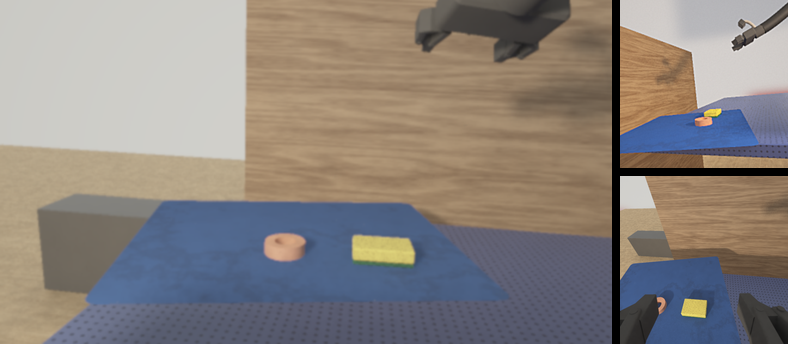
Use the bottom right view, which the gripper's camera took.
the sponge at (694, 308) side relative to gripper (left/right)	Left.
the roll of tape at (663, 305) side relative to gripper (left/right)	Left.
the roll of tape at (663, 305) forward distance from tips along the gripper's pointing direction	239 mm.
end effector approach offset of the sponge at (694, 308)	212 mm.
